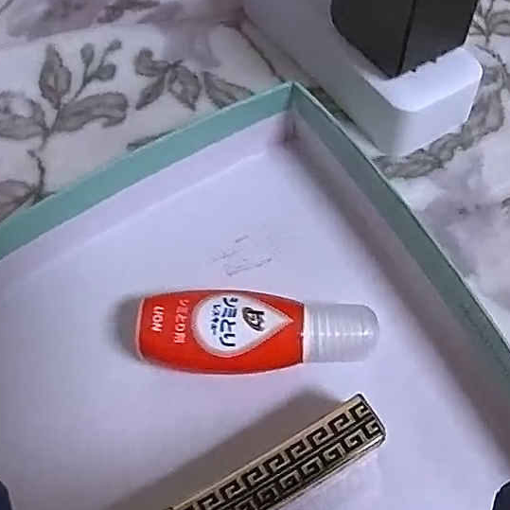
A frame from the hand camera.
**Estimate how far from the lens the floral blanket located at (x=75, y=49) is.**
0.252 m

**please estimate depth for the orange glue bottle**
0.178 m

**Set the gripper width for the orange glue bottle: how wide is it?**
0.024 m

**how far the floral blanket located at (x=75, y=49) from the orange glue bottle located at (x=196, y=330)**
0.165 m

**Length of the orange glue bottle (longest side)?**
0.076 m

